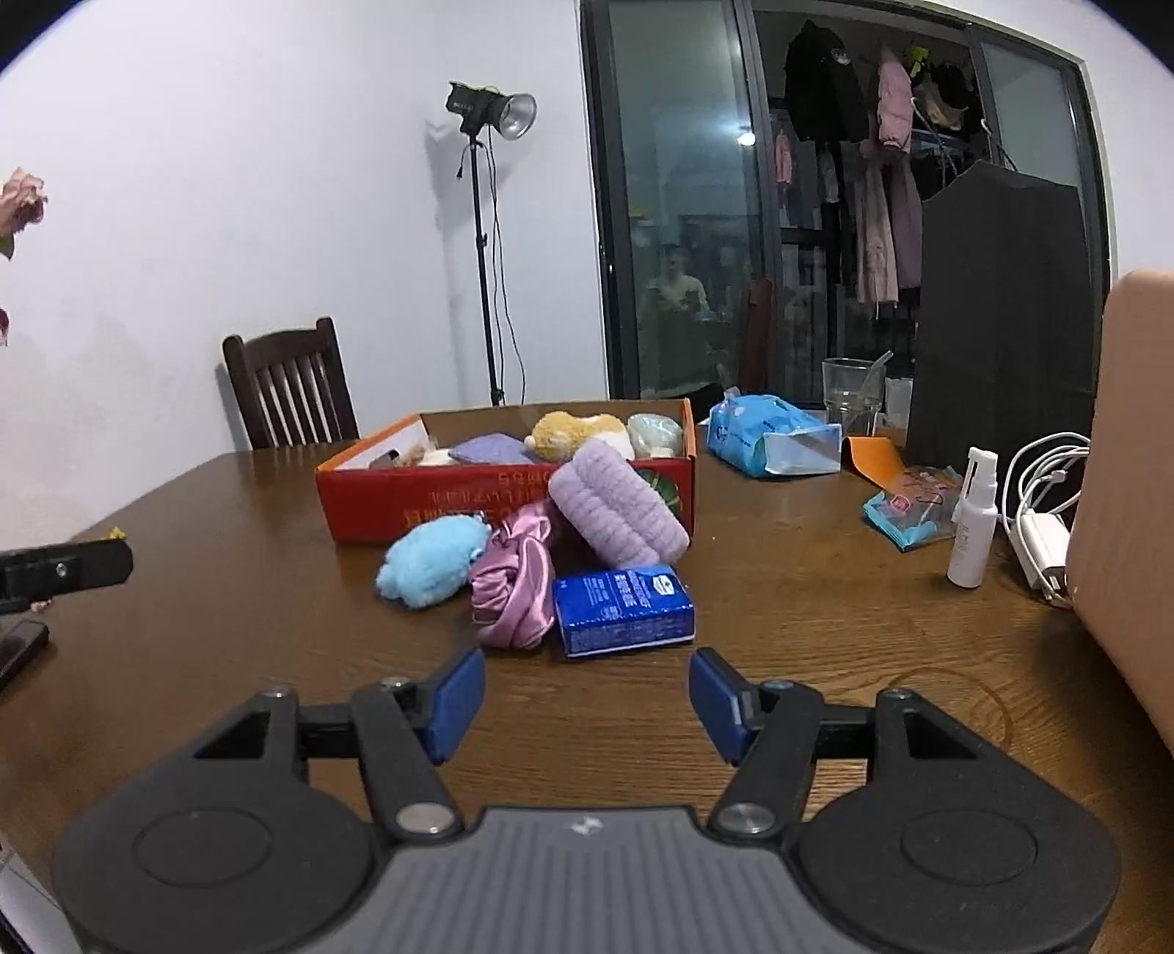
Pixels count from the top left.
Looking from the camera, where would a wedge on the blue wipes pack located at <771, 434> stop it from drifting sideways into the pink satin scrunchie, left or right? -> left
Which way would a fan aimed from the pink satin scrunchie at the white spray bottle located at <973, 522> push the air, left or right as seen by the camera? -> right
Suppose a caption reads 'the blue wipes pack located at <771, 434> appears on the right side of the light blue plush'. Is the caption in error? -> no
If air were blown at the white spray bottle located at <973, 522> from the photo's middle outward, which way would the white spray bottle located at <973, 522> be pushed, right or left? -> right
